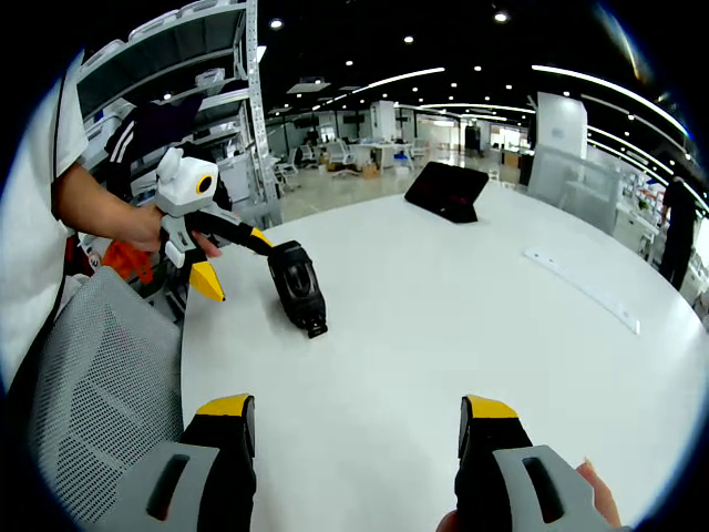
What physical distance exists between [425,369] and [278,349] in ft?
0.52

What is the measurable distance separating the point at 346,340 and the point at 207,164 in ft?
0.88

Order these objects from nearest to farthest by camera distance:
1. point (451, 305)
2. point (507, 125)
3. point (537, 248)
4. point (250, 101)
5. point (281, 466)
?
point (281, 466), point (451, 305), point (537, 248), point (250, 101), point (507, 125)

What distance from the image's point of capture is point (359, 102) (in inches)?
179.76

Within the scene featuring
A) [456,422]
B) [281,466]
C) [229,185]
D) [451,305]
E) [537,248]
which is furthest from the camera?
[229,185]

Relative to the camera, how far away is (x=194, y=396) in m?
0.19

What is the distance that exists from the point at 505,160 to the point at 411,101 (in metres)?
2.69

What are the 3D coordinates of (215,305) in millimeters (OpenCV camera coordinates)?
(-221, 37, 316)

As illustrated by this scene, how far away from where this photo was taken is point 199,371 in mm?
215

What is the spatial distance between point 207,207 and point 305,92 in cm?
565.1

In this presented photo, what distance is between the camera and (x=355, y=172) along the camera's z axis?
3986 millimetres

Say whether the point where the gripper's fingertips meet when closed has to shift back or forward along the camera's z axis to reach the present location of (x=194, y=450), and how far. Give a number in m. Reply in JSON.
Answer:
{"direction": "back", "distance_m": 0.077}

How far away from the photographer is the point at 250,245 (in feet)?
1.04

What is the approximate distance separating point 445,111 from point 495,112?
1.31m

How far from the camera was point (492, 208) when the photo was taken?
588mm

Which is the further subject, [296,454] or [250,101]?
[250,101]

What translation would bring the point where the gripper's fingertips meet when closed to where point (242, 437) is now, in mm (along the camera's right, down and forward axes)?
(-47, -4, -60)

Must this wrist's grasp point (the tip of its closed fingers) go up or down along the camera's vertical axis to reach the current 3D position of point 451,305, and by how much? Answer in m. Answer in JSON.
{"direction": "up", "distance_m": 0.031}

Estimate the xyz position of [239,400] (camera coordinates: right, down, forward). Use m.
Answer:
(-0.052, 0.053, 0.085)

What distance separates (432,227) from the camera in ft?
1.57

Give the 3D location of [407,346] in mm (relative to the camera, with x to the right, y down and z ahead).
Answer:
(52, 69, 238)

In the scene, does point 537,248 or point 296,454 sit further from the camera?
point 537,248

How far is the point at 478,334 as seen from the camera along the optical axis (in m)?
0.24

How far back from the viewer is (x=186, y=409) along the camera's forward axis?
172 millimetres

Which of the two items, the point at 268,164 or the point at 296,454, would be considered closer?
the point at 296,454

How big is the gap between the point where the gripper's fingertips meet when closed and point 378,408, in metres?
0.08

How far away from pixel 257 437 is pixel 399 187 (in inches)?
141.26
